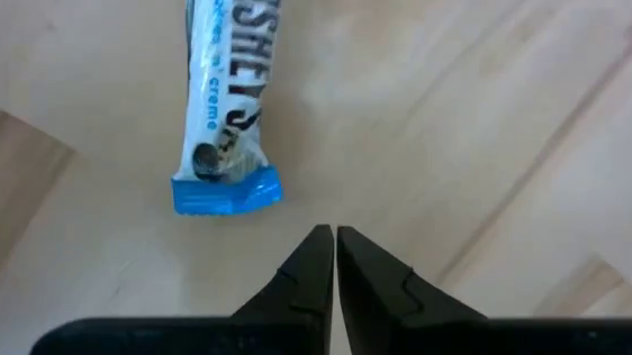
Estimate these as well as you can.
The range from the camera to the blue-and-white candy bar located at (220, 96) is 9.0 centimeters.
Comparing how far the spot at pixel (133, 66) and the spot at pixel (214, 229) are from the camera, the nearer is the spot at pixel (133, 66).
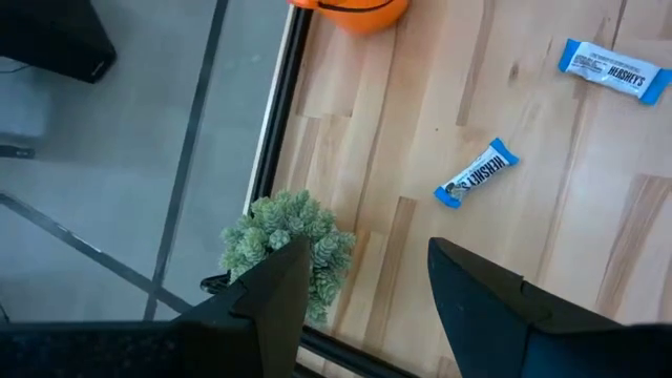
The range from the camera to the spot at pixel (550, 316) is 6.0 centimeters.
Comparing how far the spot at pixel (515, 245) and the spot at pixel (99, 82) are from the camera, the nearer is the spot at pixel (515, 245).
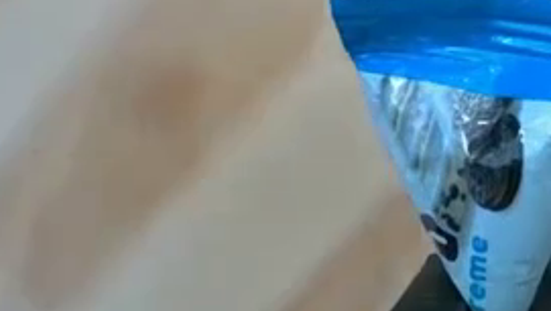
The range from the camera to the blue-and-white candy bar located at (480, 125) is 7.6 centimeters.
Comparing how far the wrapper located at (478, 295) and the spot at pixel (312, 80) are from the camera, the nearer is the wrapper located at (478, 295).
